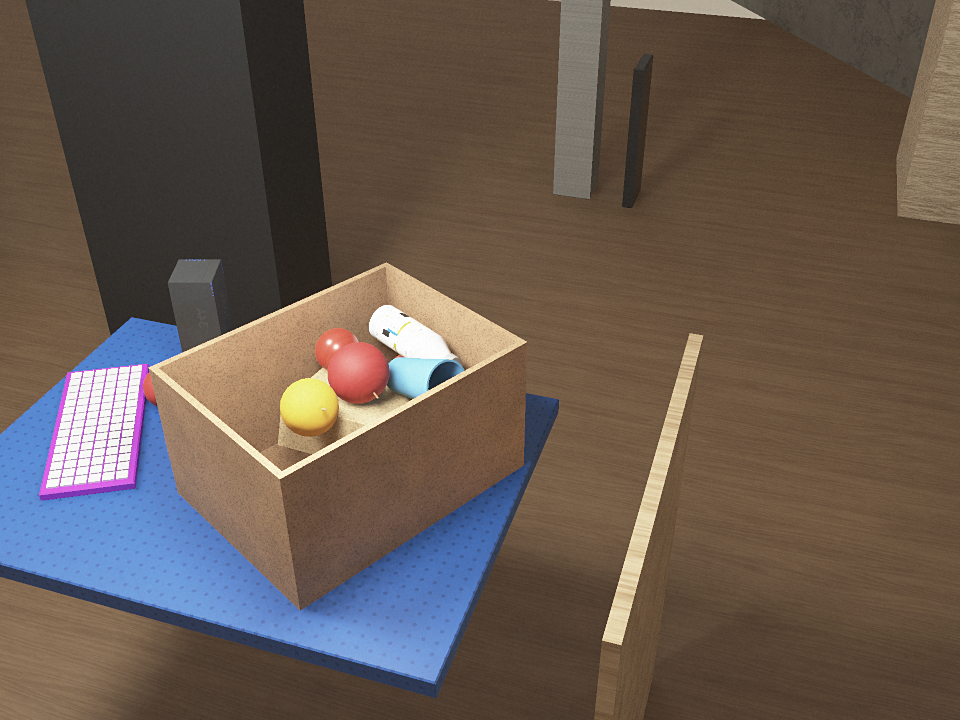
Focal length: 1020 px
dist point <898, 316> to the keyboard at pixel <97, 433> ... 2.33m
farther object (point <898, 316> | the box at pixel <199, 301>) ... point <898, 316>
the keyboard at pixel <97, 433> depth ... 1.54m
the bottle at pixel <408, 335> distance from viewpoint ... 1.46m
